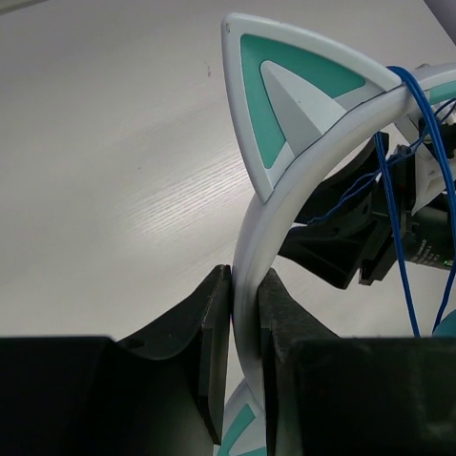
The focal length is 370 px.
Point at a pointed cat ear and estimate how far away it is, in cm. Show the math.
Location: (293, 79)
Endpoints: (224, 19), (324, 133)
Apparent size = √((324 - 224)² + (133 - 19)²) = 152 px
True size ≈ 4.2 cm
Depth = focal length · true size / apparent size = 370 · 4.2 / 152 = 10.2 cm
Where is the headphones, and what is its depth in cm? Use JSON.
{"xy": [308, 97], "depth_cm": 10.8}
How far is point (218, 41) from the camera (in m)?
0.566
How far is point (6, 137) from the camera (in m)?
0.462
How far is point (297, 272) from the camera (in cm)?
51.9
